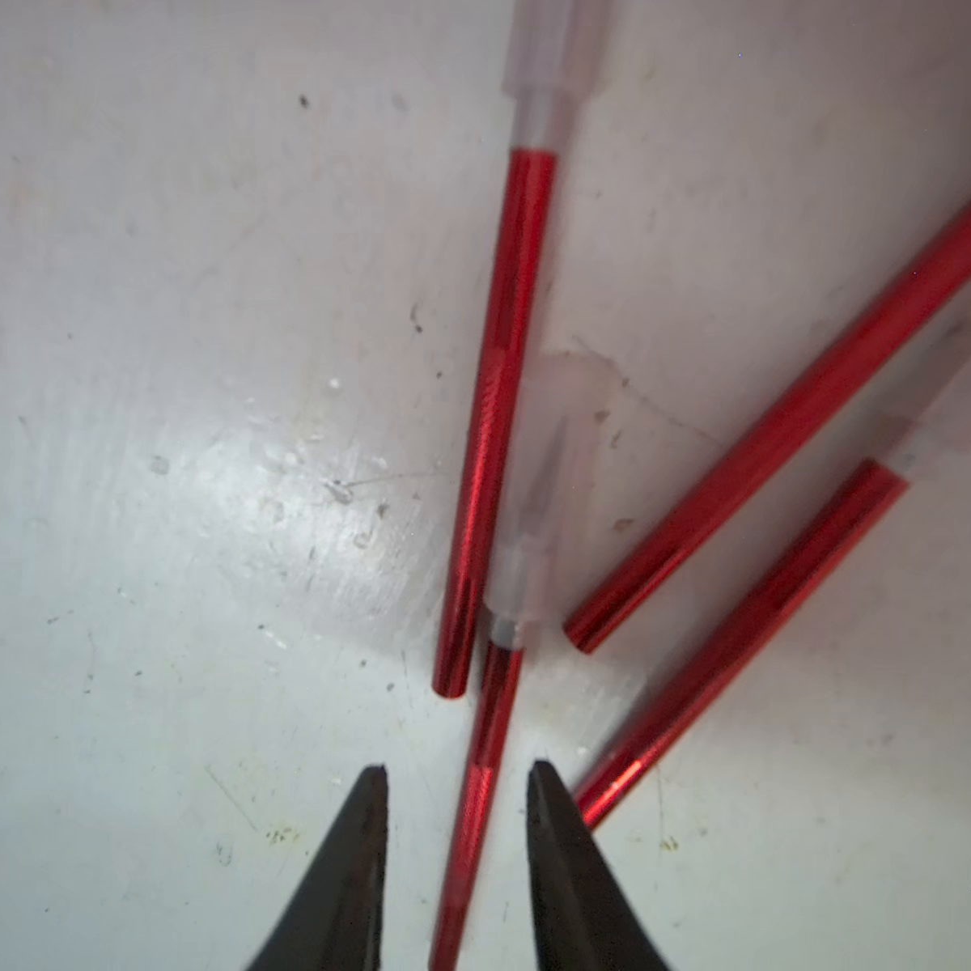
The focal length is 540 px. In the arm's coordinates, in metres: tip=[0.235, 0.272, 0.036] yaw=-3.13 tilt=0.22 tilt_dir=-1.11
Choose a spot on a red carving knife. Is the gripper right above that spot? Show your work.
Red carving knife: pixel (481, 799)
Spot straight below the gripper: (475, 703)
Gap right in the picture ≈ 0.002 m
Gap up in the picture ≈ -0.025 m
Picture right, in the arm's axes = (cos(yaw), sin(yaw)) = (cos(-3.13), sin(-3.13)) = (-1.000, -0.012)
Picture up, in the arm's axes = (-sin(yaw), cos(yaw)) = (0.012, -1.000)
Move = gap right * picture right + gap up * picture up = 0.002 * (-1.000, -0.012) + (-0.025) * (0.012, -1.000) = (-0.002, 0.025) m
New position = tip + move = (0.235, 0.272) + (-0.002, 0.025) = (0.233, 0.297) m
Length of the move = sqrt((-0.002)^2 + 0.025^2) = 0.025 m
Lined up (within 0.02 m)? 0.025 >= 0.02, so no
